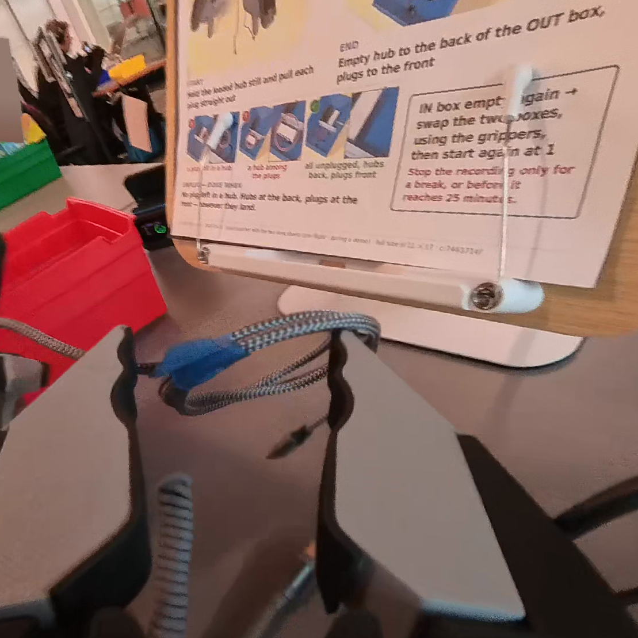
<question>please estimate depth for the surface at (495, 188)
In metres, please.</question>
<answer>Close to 0.23 metres.</answer>
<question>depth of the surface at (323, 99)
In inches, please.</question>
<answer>Roughly 11 inches.</answer>
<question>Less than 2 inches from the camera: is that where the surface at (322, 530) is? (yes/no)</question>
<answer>No</answer>
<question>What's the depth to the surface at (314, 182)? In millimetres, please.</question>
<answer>287 millimetres.</answer>
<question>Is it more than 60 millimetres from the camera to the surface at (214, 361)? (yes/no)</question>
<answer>Yes</answer>
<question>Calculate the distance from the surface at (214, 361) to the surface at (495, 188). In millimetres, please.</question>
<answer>Around 157 millimetres.</answer>
